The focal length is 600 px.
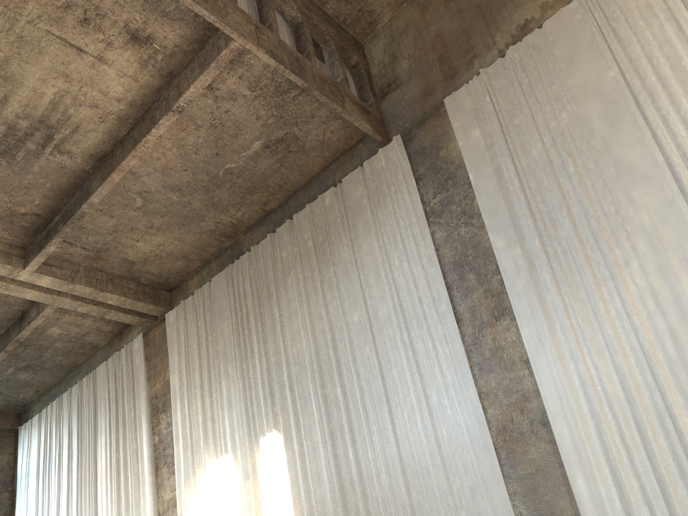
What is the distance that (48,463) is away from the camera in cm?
1733

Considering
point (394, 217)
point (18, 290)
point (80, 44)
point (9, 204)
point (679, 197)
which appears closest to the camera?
point (679, 197)

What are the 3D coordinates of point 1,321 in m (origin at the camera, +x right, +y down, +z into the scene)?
(-8.78, 1.63, 15.36)

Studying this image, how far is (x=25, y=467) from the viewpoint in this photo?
1833 cm

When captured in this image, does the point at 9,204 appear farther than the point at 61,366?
No

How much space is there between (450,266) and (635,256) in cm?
291

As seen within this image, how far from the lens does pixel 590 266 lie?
8137 mm

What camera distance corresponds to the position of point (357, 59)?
1263cm

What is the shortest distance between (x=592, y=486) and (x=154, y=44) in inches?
353

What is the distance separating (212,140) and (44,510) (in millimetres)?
12451

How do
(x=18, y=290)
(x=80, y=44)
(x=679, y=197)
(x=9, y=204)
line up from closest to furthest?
1. (x=679, y=197)
2. (x=80, y=44)
3. (x=9, y=204)
4. (x=18, y=290)

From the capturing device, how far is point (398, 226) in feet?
35.2

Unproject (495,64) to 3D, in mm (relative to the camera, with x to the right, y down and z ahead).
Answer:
(2496, -3142, 10401)

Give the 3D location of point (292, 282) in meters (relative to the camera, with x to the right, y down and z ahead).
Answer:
(-1.04, 0.51, 12.25)

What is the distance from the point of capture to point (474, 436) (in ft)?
27.7

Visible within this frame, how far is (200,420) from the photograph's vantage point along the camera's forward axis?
42.3ft

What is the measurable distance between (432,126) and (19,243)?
8.95 m

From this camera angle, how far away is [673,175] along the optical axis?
7.87m

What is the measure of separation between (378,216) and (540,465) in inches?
208

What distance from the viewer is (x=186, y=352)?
46.2ft

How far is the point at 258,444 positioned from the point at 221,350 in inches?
101

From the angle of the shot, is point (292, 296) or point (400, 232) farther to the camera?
point (292, 296)
